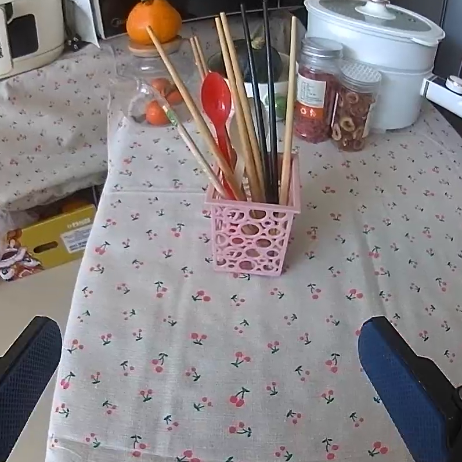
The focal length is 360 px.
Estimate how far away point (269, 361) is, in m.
0.288
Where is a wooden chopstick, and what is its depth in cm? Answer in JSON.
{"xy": [285, 186], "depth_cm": 31.6}
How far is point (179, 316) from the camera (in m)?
0.325
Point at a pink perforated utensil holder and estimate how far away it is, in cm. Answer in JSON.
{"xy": [250, 235], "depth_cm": 31.4}
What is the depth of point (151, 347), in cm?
30.1
